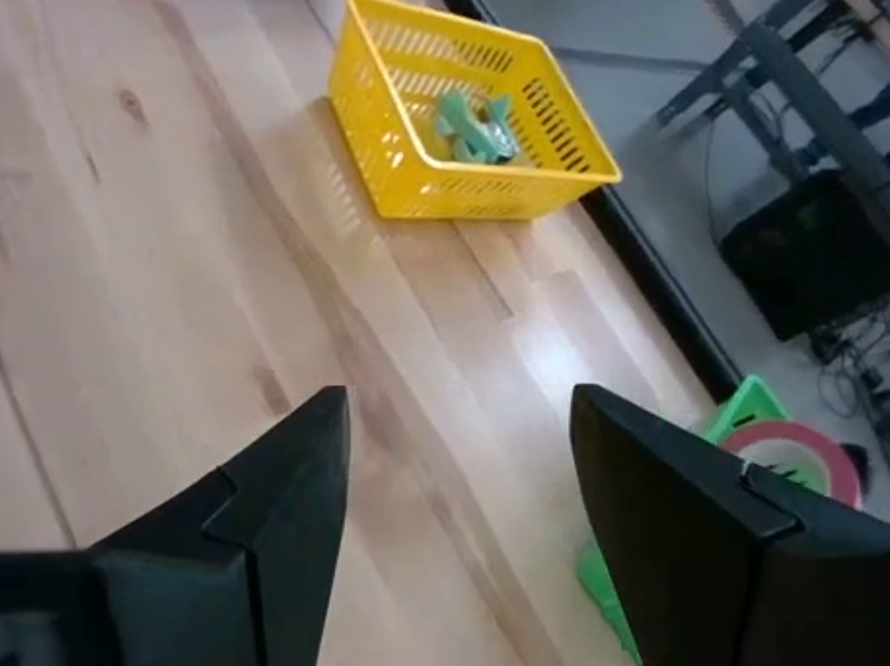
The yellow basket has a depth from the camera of 0.360 m.
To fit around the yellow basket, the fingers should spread 0.162 m.
